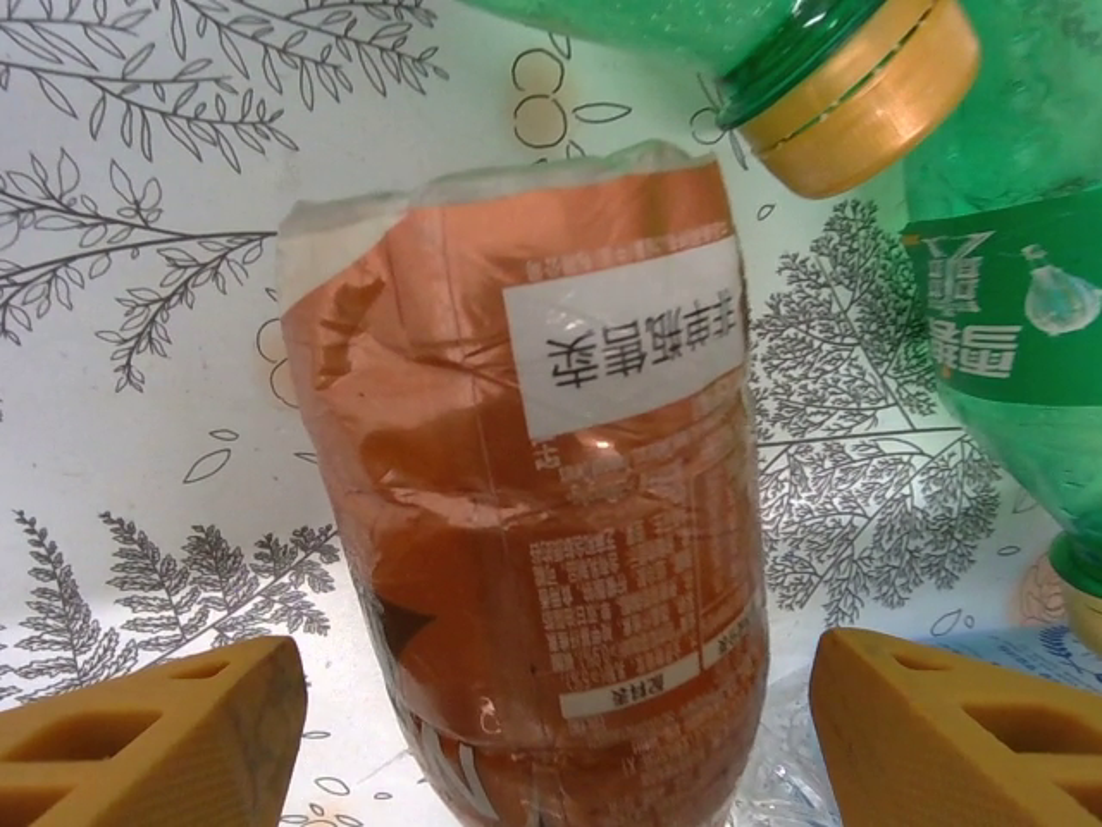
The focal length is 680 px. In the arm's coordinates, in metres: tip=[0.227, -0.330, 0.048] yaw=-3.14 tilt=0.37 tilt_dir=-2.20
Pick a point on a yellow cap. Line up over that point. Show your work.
Yellow cap: pixel (861, 87)
Where the gripper would land: (557, 666)
Error right in the image ≈ 0.040 m
Error up in the image ≈ 0.075 m
Image right, in the arm's axes = (cos(yaw), sin(yaw)) = (cos(-3.14), sin(-3.14)) = (-1.000, -0.002)
Image up, in the arm's axes = (-sin(yaw), cos(yaw)) = (0.002, -1.000)
Move = error right × image right + error up × image up = 0.040 × (-1.000, -0.002) + 0.075 × (0.002, -1.000) = (-0.040, -0.075) m
New position = tip + move = (0.227, -0.330) + (-0.040, -0.075) = (0.187, -0.405) m
Length of the move = √((-0.040)² + (-0.075)²) = 0.085 m
Lined up to begin with (within 0.02 m)? 0.085 ≥ 0.02, so no
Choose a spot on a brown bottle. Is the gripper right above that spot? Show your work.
Brown bottle: pixel (551, 517)
Where the gripper would land: (557, 666)
Error right in the image ≈ -0.005 m
Error up in the image ≈ 0.029 m
Image right, in the arm's axes = (cos(yaw), sin(yaw)) = (cos(-3.14), sin(-3.14)) = (-1.000, -0.002)
Image up, in the arm's axes = (-sin(yaw), cos(yaw)) = (0.002, -1.000)
Move = error right × image right + error up × image up = -0.005 × (-1.000, -0.002) + 0.029 × (0.002, -1.000) = (0.005, -0.029) m
New position = tip + move = (0.227, -0.330) + (0.005, -0.029) = (0.232, -0.359) m
Length of the move = √(0.005² + (-0.029)²) = 0.029 m
Lined up (within 0.02 m)? 0.029 ≥ 0.02, so no
